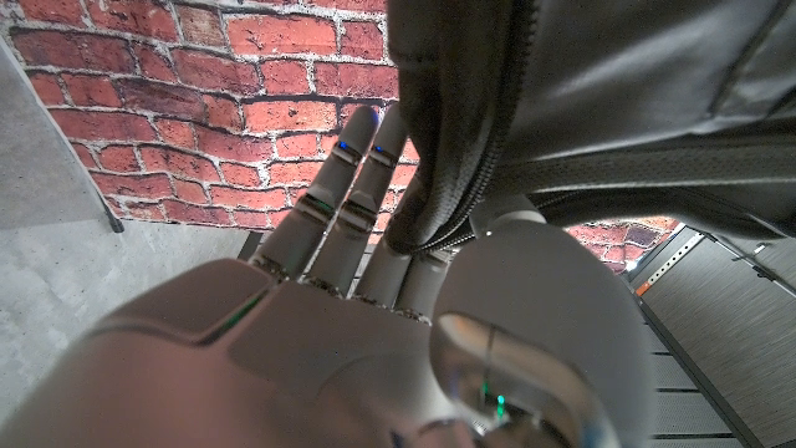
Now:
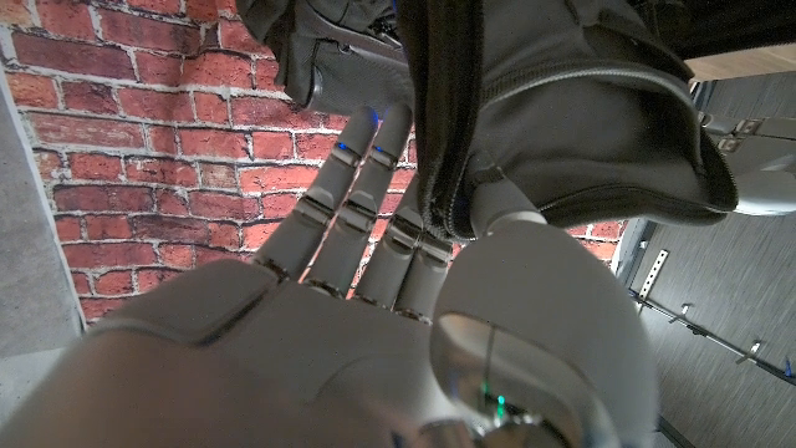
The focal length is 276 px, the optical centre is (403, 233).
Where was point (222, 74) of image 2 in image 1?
out of view
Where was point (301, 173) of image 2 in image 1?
[310, 30]
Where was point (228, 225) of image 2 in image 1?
[225, 100]
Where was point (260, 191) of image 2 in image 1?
[257, 53]
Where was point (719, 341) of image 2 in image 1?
[787, 288]
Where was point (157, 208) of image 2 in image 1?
[140, 70]
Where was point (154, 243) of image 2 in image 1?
[149, 116]
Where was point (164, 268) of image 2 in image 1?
[167, 146]
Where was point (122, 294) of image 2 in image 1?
[130, 172]
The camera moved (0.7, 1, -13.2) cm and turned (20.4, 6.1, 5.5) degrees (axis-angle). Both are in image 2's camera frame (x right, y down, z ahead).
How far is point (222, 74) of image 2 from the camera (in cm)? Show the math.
Match in image 1: out of view, so can't triangulate
Estimated depth ≈ 59.2 cm
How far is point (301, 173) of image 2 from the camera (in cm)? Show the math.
Match in image 1: (310, 30)
Lens distortion: small, but non-square pixels can throw off triangulation
Estimated depth ≈ 70.5 cm
